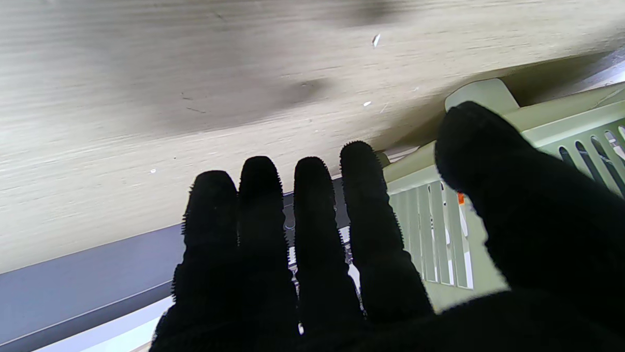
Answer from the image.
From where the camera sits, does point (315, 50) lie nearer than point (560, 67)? yes
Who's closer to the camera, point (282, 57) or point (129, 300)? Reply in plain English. Of the two, point (282, 57) and point (129, 300), the one nearest the camera is point (282, 57).
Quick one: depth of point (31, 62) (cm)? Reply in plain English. Seen from the camera, point (31, 62) lies at a depth of 8.0 cm.
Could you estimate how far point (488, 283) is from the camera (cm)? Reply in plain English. Point (488, 283) has a depth from the camera of 21.2 cm.
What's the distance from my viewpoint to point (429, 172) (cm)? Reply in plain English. Measured from the camera, point (429, 172) is 25.9 cm away.
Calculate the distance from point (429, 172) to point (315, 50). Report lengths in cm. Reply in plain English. Point (429, 172) and point (315, 50) sit about 18.2 cm from each other.
